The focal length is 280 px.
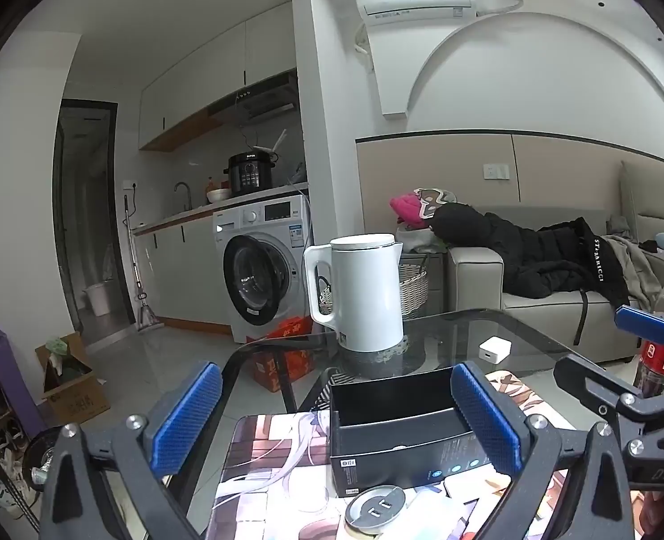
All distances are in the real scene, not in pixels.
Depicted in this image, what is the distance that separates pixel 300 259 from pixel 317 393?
3.177ft

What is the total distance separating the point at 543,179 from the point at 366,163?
116.8 centimetres

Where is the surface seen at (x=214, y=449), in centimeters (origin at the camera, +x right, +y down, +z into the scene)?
(-16.0, 23.9, 28.6)

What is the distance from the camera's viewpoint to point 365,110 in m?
1.61

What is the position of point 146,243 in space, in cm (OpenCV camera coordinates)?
(-156.5, -23.8, 193.4)

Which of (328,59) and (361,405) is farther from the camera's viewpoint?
(328,59)

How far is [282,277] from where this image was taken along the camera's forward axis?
1.38m

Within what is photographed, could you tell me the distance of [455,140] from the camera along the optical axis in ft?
4.75

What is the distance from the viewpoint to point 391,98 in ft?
4.85

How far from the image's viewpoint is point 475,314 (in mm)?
636

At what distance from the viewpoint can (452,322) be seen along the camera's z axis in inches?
23.95

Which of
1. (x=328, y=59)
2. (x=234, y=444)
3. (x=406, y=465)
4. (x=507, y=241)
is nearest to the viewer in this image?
(x=406, y=465)

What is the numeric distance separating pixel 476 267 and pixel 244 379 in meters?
0.80

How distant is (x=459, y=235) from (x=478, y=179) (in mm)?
629

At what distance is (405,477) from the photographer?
200 millimetres

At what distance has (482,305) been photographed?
883 mm

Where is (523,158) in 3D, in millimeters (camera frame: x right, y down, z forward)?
(1178, -708, 1301)

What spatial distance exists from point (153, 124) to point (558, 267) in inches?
118.43

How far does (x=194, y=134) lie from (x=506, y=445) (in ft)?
8.83

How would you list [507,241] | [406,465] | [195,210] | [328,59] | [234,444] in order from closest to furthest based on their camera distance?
[406,465], [234,444], [507,241], [328,59], [195,210]

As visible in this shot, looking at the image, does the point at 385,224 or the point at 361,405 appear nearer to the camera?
the point at 361,405

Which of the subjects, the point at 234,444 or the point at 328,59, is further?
the point at 328,59

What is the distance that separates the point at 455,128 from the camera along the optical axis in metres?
1.45
